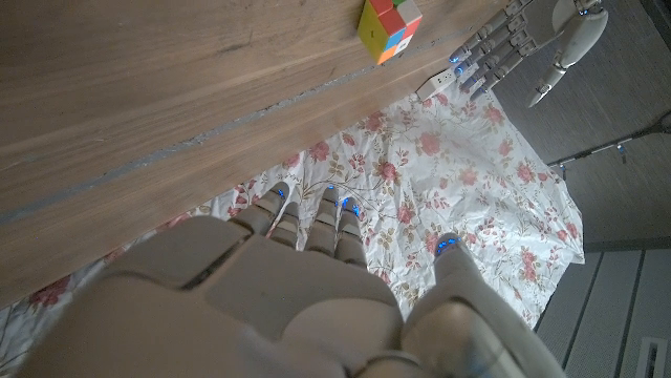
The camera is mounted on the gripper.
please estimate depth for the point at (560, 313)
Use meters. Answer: 1.793m
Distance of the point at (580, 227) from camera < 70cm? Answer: No
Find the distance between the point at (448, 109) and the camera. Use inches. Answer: 35.4in
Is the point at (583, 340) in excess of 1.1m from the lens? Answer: Yes
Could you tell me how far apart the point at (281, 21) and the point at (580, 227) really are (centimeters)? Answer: 136.8cm
